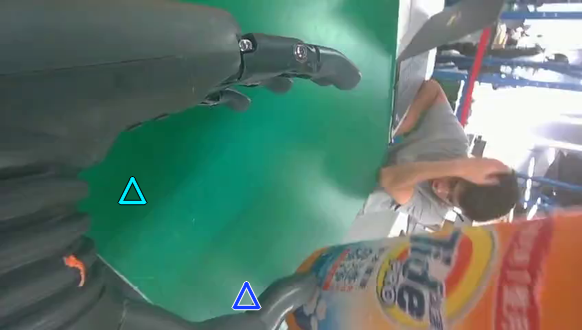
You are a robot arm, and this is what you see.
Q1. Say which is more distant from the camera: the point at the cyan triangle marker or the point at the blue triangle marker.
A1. The point at the blue triangle marker.

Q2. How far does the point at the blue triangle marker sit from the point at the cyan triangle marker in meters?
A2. Around 0.302 metres.

